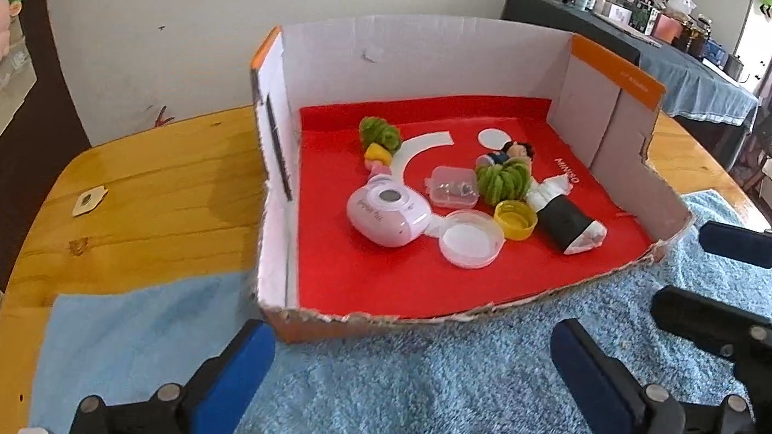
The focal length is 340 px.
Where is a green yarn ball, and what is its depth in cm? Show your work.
Pixel: (376, 129)
Endpoints: (359, 132), (401, 137)
Span in pixels = sqrt((401 - 359)^2 + (137 - 132)^2) = 42 px
Real span ≈ 3.3 cm
Depth = focal length * real span / span in pixels = 340 * 3.3 / 42 = 26.7 cm
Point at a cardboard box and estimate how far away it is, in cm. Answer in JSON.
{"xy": [597, 107], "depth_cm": 26.1}
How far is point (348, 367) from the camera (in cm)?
15.9
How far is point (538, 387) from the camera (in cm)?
15.5
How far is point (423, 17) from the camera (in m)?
0.238
